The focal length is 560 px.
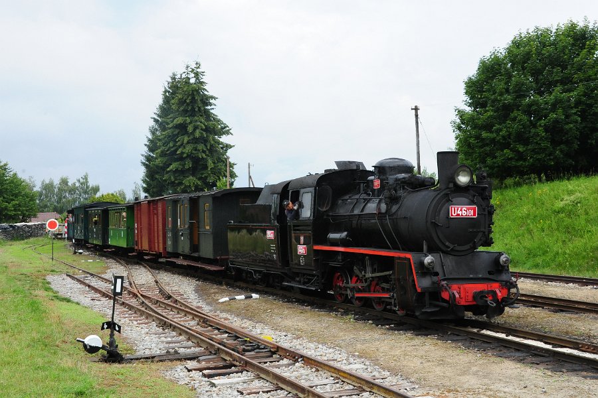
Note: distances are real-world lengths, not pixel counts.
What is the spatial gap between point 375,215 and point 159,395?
569cm

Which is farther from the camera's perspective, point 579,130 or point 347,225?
point 579,130

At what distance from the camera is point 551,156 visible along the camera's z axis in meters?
25.8

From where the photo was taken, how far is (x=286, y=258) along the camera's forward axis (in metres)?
13.5

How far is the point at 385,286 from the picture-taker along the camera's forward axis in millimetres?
10266

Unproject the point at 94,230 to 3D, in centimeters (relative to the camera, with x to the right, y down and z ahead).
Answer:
(-1271, 196, 3472)

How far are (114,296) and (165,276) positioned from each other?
11957 millimetres

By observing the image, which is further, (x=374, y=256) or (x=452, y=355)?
(x=374, y=256)

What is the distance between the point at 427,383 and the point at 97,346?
14.1 feet

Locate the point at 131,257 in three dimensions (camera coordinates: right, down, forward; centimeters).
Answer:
(-885, 307, 2955)

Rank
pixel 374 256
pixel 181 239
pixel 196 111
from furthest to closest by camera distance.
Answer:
pixel 196 111 > pixel 181 239 > pixel 374 256

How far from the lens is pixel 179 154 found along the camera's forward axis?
42.6 metres

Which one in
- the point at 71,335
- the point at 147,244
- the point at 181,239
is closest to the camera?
the point at 71,335

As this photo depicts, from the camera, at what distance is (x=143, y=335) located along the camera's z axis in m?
9.76

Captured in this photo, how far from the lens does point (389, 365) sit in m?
7.30

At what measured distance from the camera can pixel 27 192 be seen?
63.0 metres

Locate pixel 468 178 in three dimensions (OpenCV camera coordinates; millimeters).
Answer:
(2925, -362, 9688)

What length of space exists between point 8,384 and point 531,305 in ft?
32.4

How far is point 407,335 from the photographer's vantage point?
9.15 meters

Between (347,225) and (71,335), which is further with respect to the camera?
(347,225)

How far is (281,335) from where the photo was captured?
30.9 feet

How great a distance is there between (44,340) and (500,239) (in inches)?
730

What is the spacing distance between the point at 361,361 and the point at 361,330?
89.3 inches
